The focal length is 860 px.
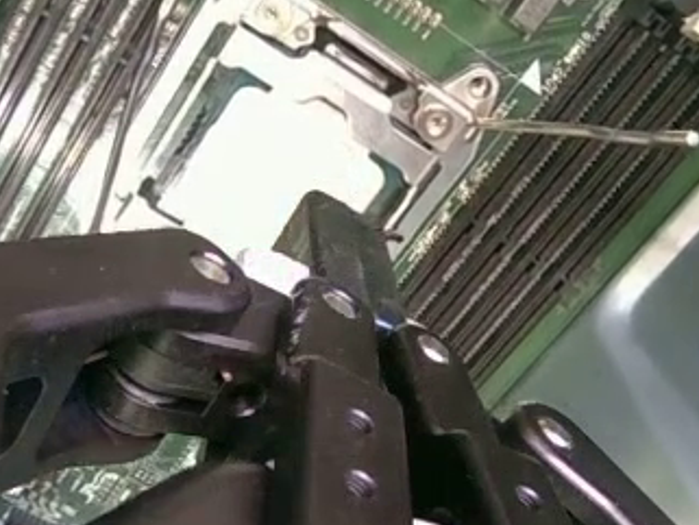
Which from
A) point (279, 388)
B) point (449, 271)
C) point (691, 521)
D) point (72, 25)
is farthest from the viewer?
point (449, 271)

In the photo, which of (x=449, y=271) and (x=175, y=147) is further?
(x=449, y=271)

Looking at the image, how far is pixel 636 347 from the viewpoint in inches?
8.89

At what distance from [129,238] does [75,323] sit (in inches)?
0.88

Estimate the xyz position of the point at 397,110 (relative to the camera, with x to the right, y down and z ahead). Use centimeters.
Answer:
(1.1, -3.7, 21.5)

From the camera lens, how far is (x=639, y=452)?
7.97 inches

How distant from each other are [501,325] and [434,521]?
149 millimetres

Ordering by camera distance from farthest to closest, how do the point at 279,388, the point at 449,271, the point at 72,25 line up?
the point at 449,271, the point at 72,25, the point at 279,388

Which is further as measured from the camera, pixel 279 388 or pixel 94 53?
pixel 94 53

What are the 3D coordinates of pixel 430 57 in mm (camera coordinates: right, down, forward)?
(19, -49, 212)

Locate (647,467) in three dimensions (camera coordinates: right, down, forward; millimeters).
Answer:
(67, 46, 198)

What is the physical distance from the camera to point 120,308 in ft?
0.311

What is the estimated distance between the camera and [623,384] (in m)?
0.220

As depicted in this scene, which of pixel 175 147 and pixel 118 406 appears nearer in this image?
pixel 118 406

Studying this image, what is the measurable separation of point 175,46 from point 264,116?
27 mm

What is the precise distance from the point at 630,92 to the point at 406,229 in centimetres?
6.4

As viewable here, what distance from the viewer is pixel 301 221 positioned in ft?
0.524

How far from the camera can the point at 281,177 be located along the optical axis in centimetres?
21.4

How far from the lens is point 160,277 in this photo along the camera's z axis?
0.342 ft

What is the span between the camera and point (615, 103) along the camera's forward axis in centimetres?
21.7

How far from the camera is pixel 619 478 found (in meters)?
0.119

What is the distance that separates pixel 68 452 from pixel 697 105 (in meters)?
0.178

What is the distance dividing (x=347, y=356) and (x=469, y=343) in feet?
0.455
